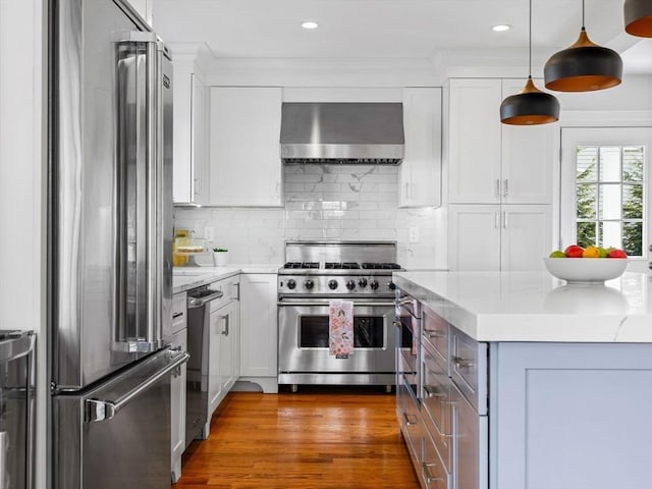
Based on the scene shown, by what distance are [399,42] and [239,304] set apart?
7.29 ft

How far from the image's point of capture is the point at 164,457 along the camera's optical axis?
2.05 meters

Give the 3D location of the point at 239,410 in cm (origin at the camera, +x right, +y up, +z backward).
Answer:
(-57, -110, -389)

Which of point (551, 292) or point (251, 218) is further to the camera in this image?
point (251, 218)

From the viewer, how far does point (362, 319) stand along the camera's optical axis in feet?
14.2

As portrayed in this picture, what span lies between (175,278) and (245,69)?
7.40ft

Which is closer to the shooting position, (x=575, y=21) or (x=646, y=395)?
(x=646, y=395)

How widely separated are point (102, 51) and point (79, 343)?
745mm

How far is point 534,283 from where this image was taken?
2377 mm

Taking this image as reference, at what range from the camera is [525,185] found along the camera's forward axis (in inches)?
176

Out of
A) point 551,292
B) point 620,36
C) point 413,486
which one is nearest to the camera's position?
point 551,292

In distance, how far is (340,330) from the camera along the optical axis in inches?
167

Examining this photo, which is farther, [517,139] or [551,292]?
[517,139]

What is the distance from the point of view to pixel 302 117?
180 inches

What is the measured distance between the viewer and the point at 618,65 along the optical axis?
2205 millimetres

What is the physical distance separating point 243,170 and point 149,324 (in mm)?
3021

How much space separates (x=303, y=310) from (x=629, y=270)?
9.41 ft

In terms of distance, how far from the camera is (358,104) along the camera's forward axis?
15.2ft

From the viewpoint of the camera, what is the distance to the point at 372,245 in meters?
4.91

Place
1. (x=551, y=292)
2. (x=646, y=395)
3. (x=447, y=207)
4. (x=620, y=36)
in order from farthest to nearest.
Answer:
1. (x=447, y=207)
2. (x=620, y=36)
3. (x=551, y=292)
4. (x=646, y=395)

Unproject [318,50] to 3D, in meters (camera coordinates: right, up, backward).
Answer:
(-0.06, 1.46, -4.41)

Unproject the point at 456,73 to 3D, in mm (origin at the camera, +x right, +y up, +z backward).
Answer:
(986, 1285, -4426)

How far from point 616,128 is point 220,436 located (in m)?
4.13
